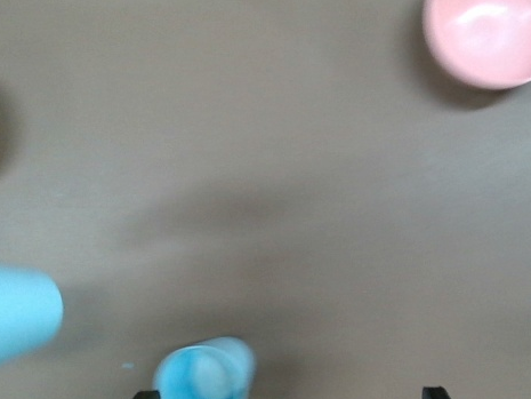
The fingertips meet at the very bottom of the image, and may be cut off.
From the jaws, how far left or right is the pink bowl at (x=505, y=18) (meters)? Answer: Right: 0.192 m
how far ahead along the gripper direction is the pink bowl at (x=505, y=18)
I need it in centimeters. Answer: 29.5 cm
